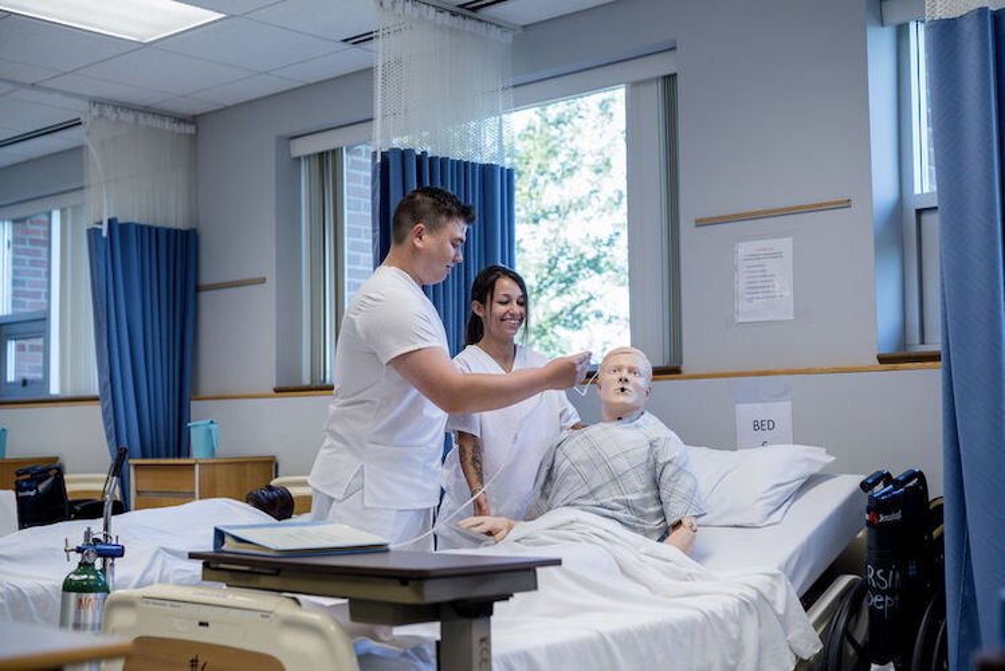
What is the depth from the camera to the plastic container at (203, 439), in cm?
609.8
